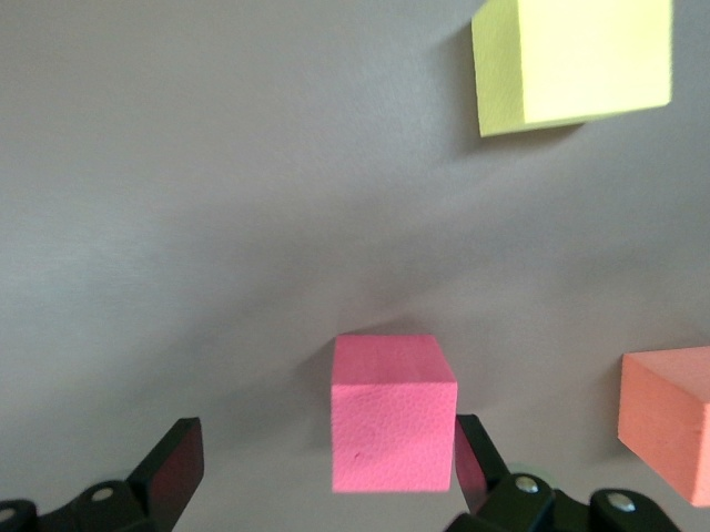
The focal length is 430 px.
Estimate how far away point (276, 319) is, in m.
0.258
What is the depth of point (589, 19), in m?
0.174
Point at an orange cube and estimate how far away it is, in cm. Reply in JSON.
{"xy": [668, 415], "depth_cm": 23.4}
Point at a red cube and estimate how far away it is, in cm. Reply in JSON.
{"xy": [393, 412], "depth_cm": 20.9}
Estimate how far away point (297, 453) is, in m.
0.278
